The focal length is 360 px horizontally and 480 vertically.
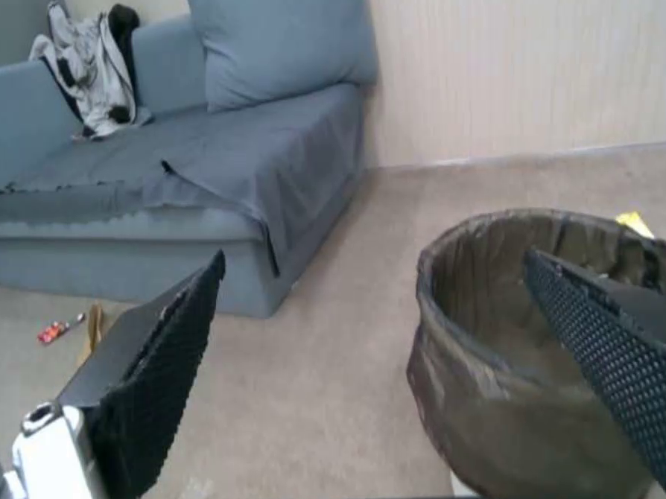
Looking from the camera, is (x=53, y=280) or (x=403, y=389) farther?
(x=53, y=280)

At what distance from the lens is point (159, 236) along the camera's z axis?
898mm

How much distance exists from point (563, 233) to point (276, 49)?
1.087 m

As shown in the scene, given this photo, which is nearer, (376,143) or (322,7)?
(322,7)

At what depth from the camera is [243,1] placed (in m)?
1.263

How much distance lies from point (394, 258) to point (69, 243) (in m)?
0.967

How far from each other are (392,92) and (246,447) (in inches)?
43.51

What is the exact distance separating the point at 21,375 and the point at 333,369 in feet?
2.724

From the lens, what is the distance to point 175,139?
3.776 feet

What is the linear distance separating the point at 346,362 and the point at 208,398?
0.277 m

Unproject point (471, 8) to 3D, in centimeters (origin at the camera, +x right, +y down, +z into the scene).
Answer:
(46.1, -59.9, 120.7)

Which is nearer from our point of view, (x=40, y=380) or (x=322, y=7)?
(x=40, y=380)

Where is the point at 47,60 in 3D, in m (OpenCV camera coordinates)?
(-1.237, -0.615, 1.613)

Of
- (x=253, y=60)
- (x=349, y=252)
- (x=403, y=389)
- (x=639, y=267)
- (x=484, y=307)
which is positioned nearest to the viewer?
(x=639, y=267)

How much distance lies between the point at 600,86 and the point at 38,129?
84.26 inches

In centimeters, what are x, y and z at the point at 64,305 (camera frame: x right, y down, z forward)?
(-86.9, 13.7, 119.9)

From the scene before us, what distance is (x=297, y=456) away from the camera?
59.6cm

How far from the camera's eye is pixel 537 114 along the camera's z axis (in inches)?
49.80

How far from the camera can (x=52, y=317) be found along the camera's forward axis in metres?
1.154

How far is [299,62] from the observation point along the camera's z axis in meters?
1.269

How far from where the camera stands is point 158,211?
0.864m

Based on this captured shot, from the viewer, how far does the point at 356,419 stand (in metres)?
0.627

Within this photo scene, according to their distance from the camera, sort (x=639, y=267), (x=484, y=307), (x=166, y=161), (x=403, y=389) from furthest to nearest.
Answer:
(x=166, y=161) > (x=403, y=389) > (x=484, y=307) > (x=639, y=267)
